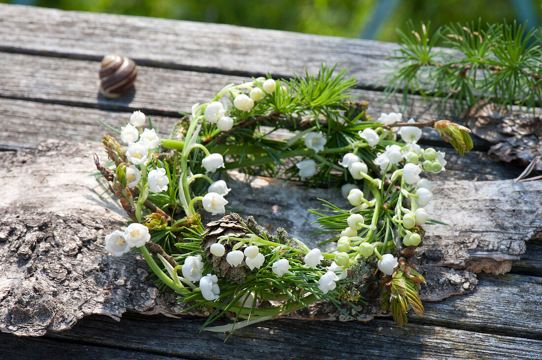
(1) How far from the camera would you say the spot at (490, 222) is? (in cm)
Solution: 27.7 cm.
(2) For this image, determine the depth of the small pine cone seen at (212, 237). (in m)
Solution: 0.227 m.
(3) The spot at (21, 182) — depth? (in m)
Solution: 0.296 m.
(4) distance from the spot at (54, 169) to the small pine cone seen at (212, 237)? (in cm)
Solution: 12.7 cm.
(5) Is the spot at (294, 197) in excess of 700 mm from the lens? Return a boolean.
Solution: False
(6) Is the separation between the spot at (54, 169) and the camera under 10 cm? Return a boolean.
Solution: False
